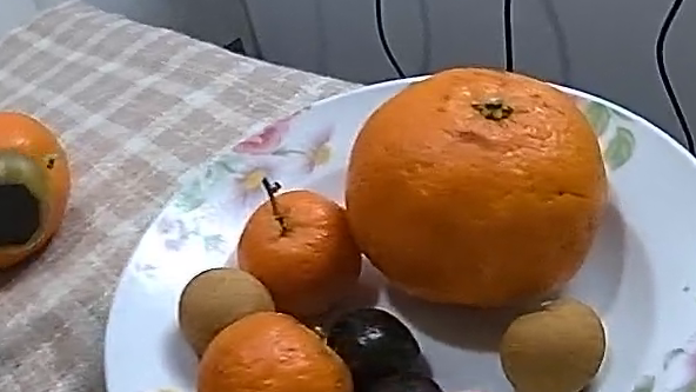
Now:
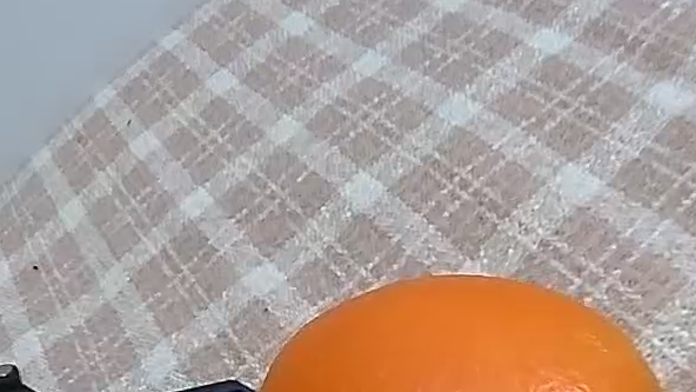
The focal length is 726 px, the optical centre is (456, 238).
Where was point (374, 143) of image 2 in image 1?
hidden
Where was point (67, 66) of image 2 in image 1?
out of view
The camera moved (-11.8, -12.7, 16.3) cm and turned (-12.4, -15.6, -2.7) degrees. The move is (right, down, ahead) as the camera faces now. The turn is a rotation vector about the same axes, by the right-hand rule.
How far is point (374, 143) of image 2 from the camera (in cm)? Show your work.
Match in image 1: hidden, so can't triangulate
Depth by eye ≈ 21.8 cm
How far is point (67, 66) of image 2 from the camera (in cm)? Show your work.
Match in image 1: out of view, so can't triangulate
Depth by eye ≈ 28.3 cm
